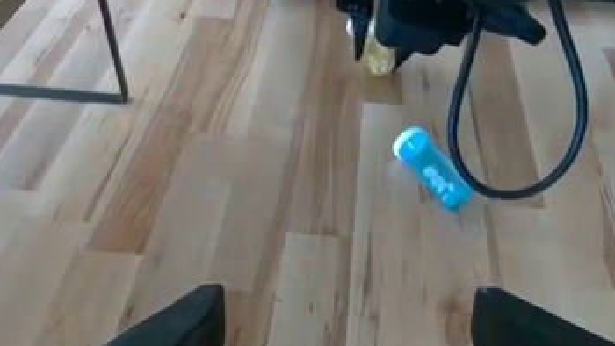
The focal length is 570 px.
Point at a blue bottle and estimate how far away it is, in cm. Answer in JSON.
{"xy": [433, 173], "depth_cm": 40.2}
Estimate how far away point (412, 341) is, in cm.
33.0
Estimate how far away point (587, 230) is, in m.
0.387
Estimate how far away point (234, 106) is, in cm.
46.7
